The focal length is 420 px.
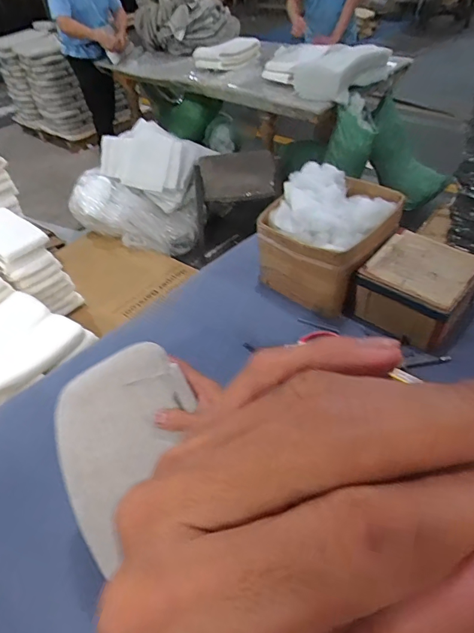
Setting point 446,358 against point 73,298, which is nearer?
point 446,358

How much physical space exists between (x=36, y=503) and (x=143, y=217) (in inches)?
78.45

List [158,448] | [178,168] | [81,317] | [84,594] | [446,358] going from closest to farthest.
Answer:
[158,448]
[84,594]
[446,358]
[81,317]
[178,168]

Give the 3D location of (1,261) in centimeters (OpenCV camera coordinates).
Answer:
(-99.9, -23.5, 177.9)

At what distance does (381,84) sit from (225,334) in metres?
2.060

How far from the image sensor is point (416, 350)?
913 mm

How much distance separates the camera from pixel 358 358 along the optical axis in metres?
0.120

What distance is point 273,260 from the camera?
103.1 centimetres

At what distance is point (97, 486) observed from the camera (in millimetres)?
521

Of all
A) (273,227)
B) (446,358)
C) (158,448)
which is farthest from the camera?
(273,227)

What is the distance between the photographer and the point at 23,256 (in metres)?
1.826

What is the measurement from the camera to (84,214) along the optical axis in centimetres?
241.9

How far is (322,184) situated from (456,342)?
466 millimetres

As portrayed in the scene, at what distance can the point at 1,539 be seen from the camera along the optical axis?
0.703m

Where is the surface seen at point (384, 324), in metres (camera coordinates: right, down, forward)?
(0.341, 0.019, 0.968)

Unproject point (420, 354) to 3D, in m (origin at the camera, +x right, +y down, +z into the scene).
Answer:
(0.397, 0.082, 0.908)

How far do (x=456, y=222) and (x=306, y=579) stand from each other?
212.9cm

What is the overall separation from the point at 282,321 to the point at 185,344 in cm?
24.8

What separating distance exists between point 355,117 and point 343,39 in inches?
21.90

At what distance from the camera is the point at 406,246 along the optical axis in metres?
0.981

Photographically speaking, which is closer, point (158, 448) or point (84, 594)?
point (158, 448)

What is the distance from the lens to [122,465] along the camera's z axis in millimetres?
508
